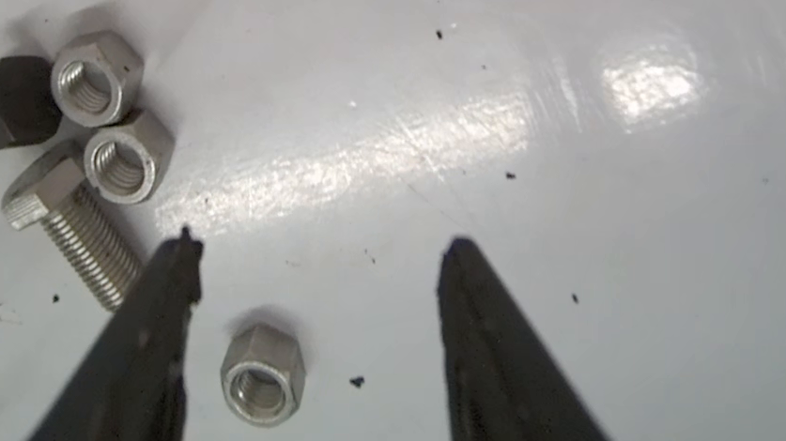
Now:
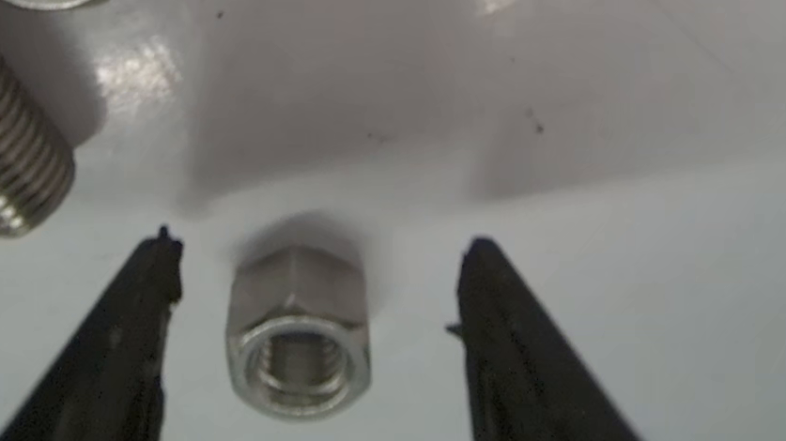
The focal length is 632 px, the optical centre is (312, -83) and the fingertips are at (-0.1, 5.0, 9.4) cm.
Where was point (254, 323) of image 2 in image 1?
[234, 363]
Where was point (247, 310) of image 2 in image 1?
[232, 358]
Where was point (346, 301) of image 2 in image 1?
[281, 357]
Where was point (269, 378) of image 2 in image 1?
[245, 399]
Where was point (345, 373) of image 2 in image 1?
[283, 400]
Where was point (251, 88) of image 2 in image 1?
[224, 236]
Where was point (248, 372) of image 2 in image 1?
[233, 394]
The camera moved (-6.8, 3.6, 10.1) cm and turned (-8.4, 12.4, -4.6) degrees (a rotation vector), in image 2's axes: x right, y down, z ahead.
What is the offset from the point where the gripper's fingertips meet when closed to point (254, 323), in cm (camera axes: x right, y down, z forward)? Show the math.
In image 1: (234, 363)
Lens distortion: small
Without the rotation = (234, 363) rotated by (8.4, -12.4, 4.6) degrees = (71, 243)
Shift in x = 71 − 254 = -183 px
Pixels from centre = 71 − 312 = -241 px
Depth = (focal length × move right − pixels from centre × move ahead) / shift = (632 × (-6.8) − (-241) × 10.1) / (-183) = (-4297.6 − (-2434.1)) / (-183) = -1863.5 / (-183) = 10.2 cm
Right of the camera ≈ -0.9 cm
Down from the camera ≈ 6.2 cm
From the fingertips = (right, down, depth) − fingertips = (-0.9, 6.2, 10.2) − (-0.1, 5.0, 9.4) = (-0.8, 1.2, 0.8) cm
Between the fingers? maybe
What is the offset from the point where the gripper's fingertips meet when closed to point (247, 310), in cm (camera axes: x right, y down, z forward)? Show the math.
In image 1: (232, 358)
Lens distortion: small
Without the rotation = (232, 358) rotated by (8.4, -12.4, 4.6) degrees = (69, 239)
Shift in x = 69 − 247 = -178 px
Pixels from centre = 69 − 312 = -243 px
Depth = (focal length × move right − pixels from centre × move ahead) / shift = (632 × (-6.8) − (-243) × 10.1) / (-178) = (-4297.6 − (-2454.3)) / (-178) = -1843.3 / (-178) = 10.4 cm
Right of the camera ≈ -1.1 cm
Down from the camera ≈ 6.1 cm
From the fingertips = (right, down, depth) − fingertips = (-1.1, 6.1, 10.4) − (-0.1, 5.0, 9.4) = (-1.0, 1.1, 1.0) cm
Between the fingers? maybe
